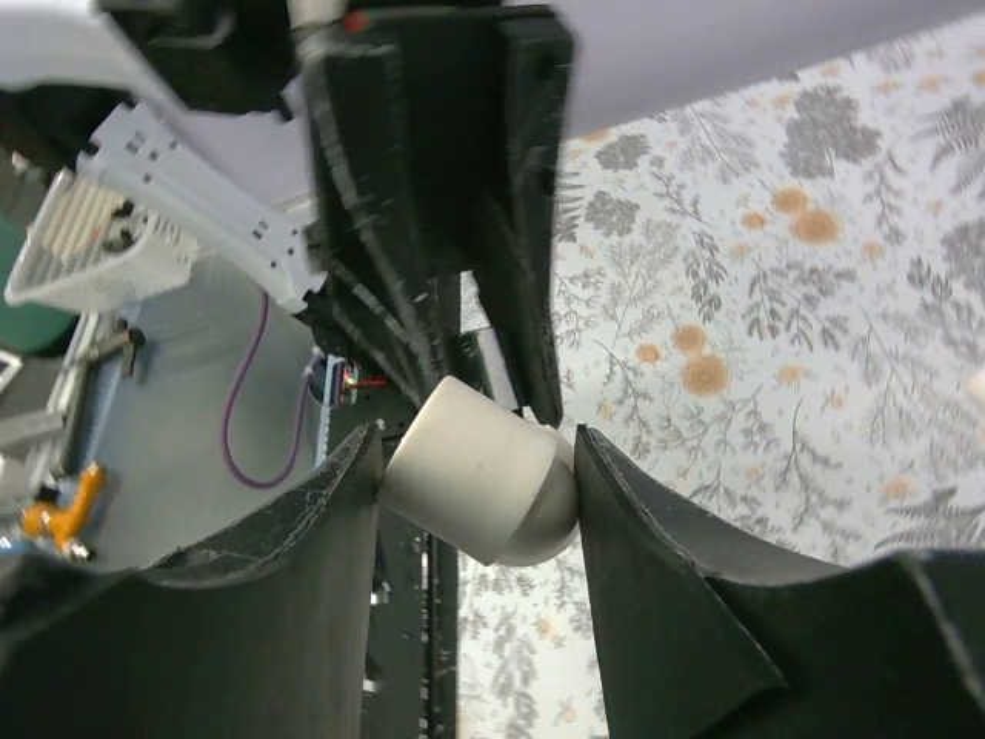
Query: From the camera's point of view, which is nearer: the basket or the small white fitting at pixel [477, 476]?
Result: small white fitting
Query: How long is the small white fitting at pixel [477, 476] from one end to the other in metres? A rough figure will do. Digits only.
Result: 0.04
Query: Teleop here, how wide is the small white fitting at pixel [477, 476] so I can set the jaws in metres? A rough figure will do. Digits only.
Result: 0.03
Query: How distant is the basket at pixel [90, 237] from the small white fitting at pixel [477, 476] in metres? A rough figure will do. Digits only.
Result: 1.07
